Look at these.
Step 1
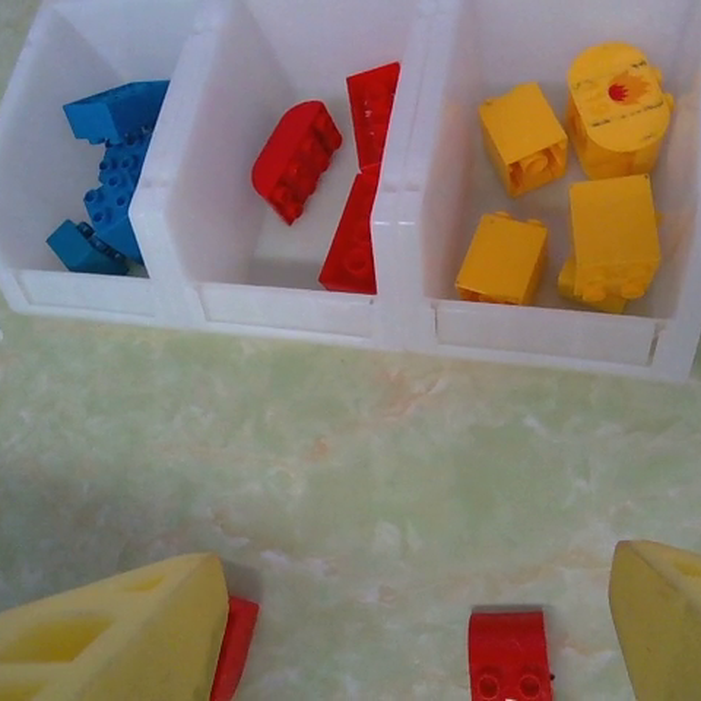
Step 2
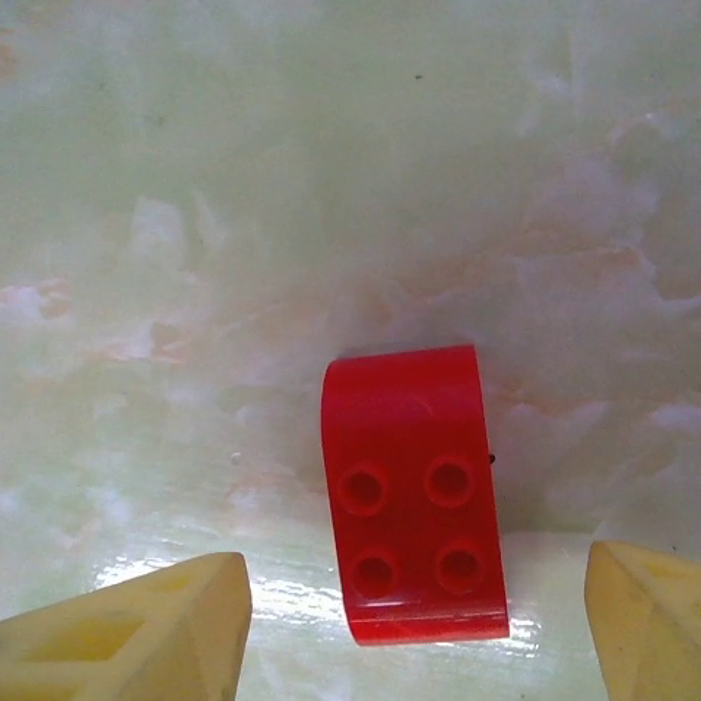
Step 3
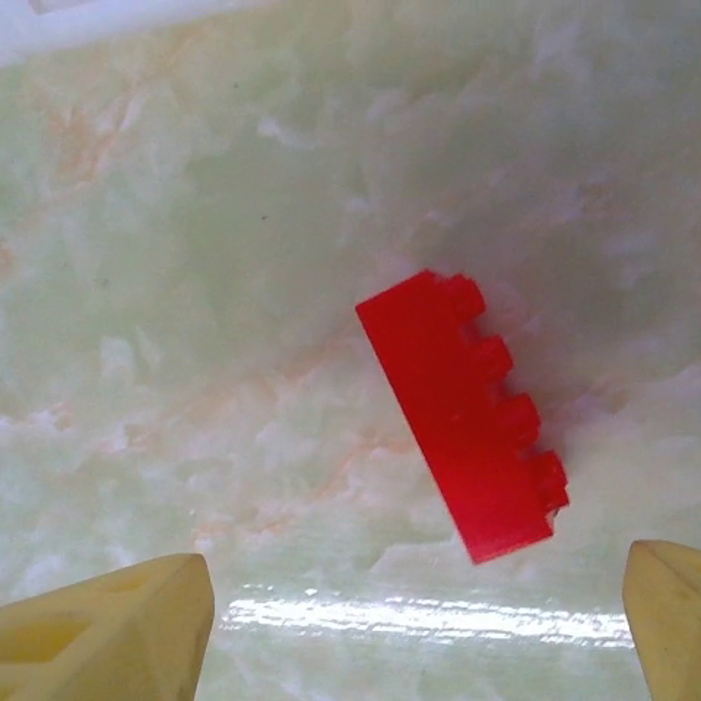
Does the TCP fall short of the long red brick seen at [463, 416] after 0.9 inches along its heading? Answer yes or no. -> Yes.
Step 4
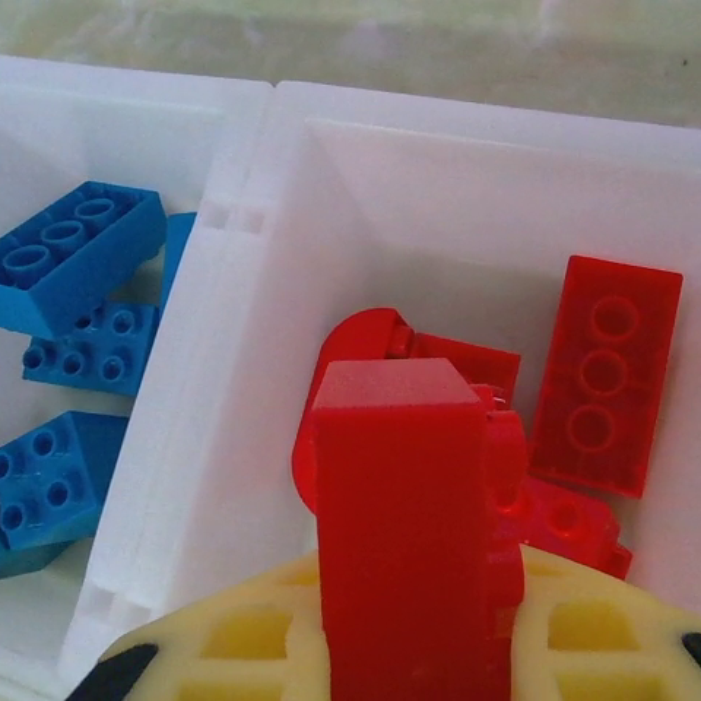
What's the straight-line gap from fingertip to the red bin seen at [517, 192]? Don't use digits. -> Four inches.
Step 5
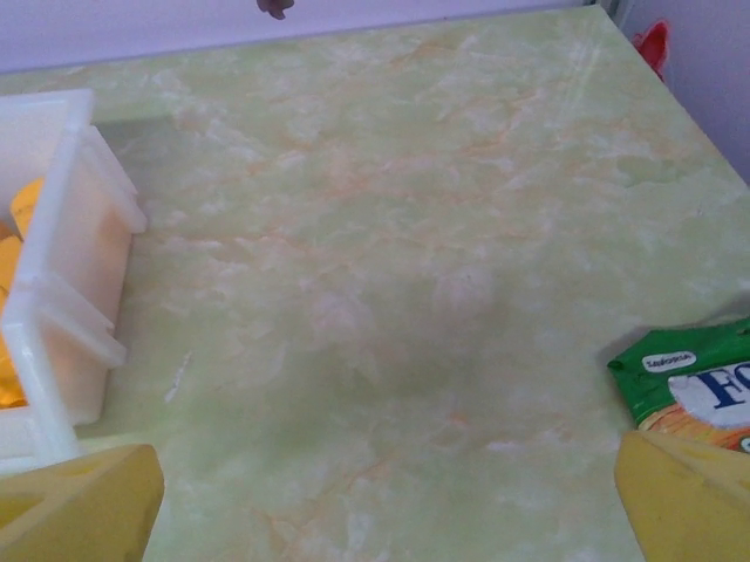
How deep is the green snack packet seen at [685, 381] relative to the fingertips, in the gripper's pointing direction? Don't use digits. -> Four inches.
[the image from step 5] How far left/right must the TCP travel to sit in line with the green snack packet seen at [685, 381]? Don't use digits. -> Six inches right.
